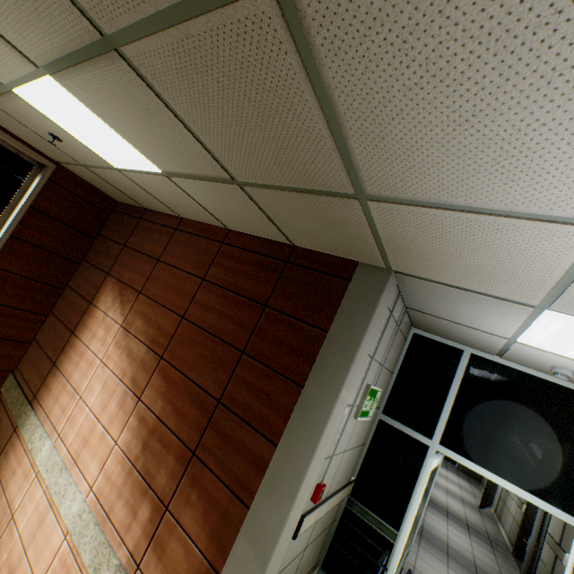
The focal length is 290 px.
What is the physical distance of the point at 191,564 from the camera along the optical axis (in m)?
2.29

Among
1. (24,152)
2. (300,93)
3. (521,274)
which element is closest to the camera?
(300,93)

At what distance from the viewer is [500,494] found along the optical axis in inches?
395

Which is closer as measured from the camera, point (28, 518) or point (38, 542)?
point (38, 542)

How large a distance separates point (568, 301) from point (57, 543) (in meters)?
4.93

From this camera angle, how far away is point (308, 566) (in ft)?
10.4

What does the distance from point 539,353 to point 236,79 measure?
10.9 feet

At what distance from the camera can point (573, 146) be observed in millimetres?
856

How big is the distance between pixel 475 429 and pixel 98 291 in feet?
17.8

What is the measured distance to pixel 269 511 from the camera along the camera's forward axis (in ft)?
7.01

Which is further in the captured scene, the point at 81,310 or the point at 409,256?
the point at 81,310

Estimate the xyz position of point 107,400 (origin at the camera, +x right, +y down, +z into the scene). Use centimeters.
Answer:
(-215, 136, 343)

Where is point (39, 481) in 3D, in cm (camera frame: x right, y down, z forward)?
(-299, 234, 346)

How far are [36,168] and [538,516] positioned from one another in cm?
1022

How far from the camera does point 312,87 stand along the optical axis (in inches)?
42.5

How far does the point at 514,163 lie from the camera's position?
99 centimetres

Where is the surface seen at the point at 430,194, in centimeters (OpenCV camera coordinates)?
(66, -43, 133)

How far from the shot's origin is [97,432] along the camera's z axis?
10.8ft

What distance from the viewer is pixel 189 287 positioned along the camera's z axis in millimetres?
3488

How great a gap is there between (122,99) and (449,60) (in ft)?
6.04

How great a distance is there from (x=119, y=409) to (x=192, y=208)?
2.46 metres

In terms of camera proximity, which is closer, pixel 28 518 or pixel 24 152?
pixel 28 518

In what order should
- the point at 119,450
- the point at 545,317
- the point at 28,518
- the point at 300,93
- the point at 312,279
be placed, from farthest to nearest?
1. the point at 28,518
2. the point at 119,450
3. the point at 312,279
4. the point at 545,317
5. the point at 300,93
